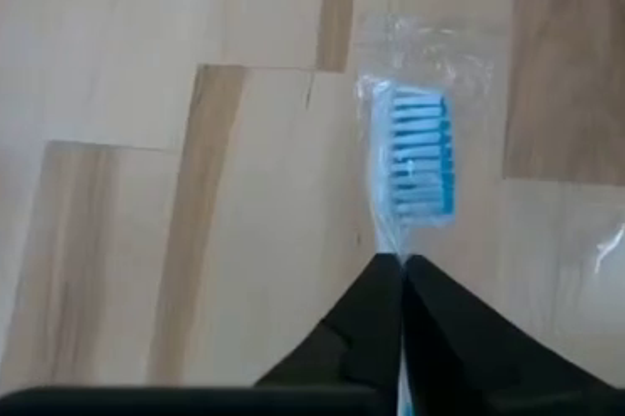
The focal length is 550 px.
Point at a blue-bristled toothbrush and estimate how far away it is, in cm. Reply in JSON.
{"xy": [412, 161], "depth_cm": 13.9}
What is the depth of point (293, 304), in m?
0.140
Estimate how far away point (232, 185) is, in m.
0.148
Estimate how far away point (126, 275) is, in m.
0.148
